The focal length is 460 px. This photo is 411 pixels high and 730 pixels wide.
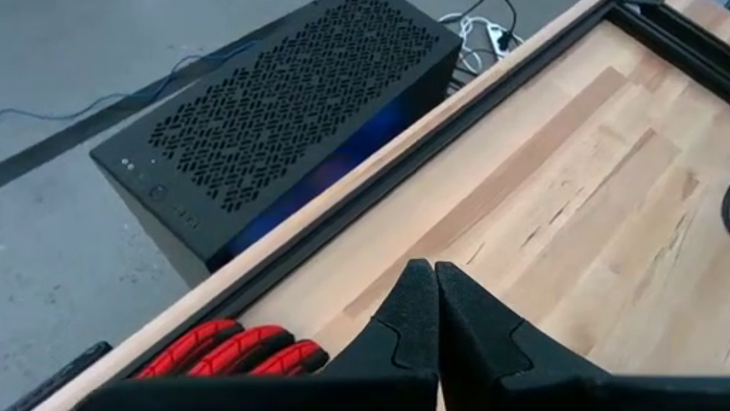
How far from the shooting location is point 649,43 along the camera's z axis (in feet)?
1.923

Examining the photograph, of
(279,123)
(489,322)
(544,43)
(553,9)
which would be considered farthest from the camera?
(553,9)

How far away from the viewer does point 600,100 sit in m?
0.535

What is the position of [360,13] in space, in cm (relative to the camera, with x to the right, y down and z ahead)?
(-0.8, -36.3, 87.2)

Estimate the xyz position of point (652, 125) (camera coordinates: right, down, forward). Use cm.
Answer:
(34.3, -9.5, 52.4)

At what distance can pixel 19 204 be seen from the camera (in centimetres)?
124.4

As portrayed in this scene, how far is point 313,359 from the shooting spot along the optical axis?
0.334 meters

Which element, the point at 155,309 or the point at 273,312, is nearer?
the point at 273,312

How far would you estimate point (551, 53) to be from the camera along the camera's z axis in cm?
55.4

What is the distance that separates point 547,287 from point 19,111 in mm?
1544

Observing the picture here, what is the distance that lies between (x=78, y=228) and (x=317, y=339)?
3.587ft

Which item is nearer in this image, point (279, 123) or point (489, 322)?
point (489, 322)

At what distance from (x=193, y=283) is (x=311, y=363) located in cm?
54.6

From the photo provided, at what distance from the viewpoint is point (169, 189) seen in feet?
2.134

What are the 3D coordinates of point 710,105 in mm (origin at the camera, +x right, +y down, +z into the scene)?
(437, -126, 548)

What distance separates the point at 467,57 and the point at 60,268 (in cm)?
134.7

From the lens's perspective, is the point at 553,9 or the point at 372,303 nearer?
the point at 372,303

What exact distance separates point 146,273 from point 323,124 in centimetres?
72.4

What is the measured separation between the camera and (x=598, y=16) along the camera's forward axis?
1.952 ft

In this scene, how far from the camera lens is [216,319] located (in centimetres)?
36.2

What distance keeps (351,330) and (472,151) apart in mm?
227

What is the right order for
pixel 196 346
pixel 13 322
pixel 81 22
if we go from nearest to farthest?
1. pixel 196 346
2. pixel 13 322
3. pixel 81 22

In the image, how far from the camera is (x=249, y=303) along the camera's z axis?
15.21 inches
